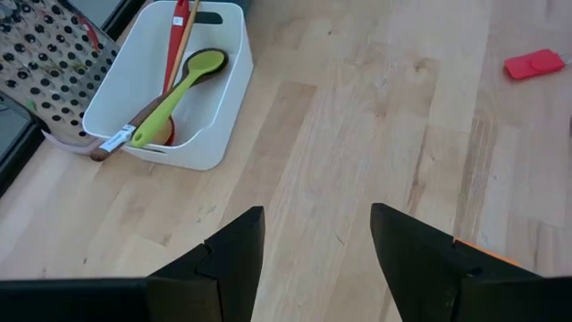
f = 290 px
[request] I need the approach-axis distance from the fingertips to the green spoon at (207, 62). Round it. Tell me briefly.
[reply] 12 inches more.
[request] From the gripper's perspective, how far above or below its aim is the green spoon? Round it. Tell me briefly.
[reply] Looks like 2 inches up.
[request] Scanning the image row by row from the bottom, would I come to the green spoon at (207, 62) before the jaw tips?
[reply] No.
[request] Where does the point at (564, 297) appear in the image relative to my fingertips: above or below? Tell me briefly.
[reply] In the image, the point at (564, 297) is below the fingertips.
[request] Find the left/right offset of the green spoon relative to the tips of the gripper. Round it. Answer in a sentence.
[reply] It's 5 inches left.
